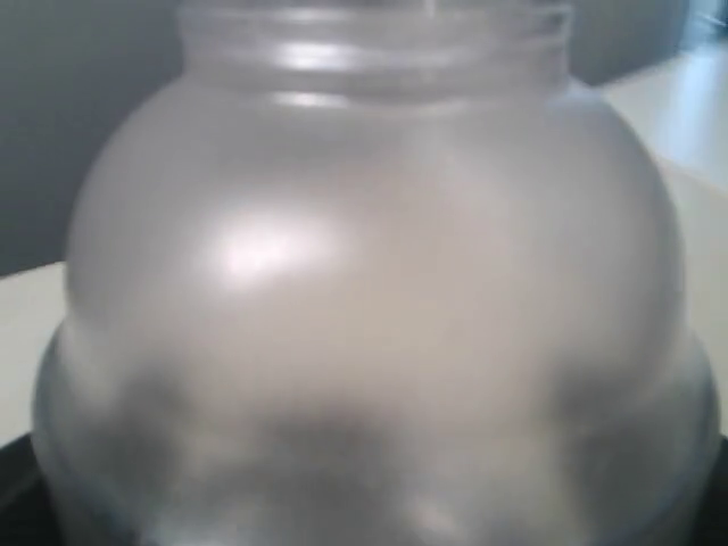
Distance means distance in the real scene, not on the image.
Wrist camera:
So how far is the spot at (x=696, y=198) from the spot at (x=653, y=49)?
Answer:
0.828 m.
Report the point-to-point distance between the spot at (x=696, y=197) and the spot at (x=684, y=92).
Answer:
0.425 m.
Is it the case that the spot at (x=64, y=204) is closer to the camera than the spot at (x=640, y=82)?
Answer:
Yes.
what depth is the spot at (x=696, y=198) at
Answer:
0.723 m.
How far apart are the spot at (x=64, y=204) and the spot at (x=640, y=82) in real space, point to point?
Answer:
1.035 m.
